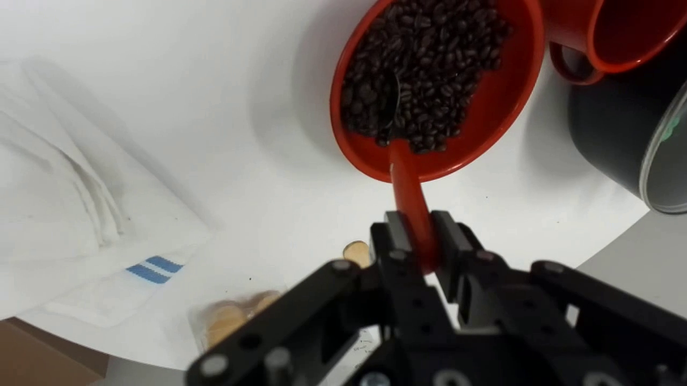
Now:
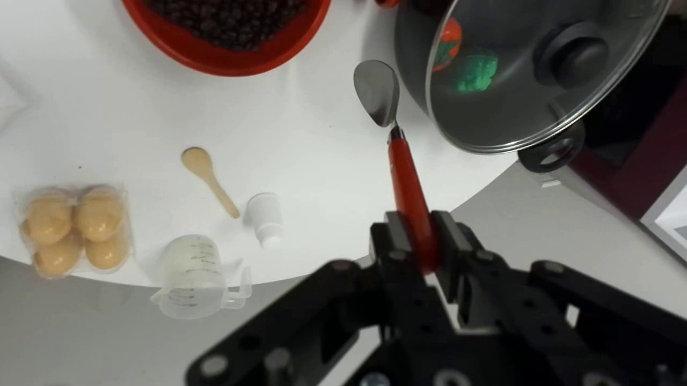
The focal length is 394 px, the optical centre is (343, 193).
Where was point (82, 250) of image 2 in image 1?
hidden
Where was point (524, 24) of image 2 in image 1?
out of view
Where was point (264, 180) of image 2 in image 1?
hidden
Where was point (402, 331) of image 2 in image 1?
on the gripper
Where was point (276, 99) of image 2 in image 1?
[437, 183]
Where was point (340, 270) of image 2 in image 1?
on the gripper
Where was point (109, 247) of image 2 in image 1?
hidden
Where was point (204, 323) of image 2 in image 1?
out of view
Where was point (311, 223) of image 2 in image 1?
hidden
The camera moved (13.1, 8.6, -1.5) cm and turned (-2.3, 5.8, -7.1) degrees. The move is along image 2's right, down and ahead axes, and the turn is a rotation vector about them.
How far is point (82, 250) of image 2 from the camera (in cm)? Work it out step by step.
Same point in image 1: hidden, so can't triangulate
Depth by eye ~ 42.7 cm
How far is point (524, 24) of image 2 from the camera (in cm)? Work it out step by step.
Same point in image 1: out of view, so can't triangulate
Depth by eye ~ 45.5 cm
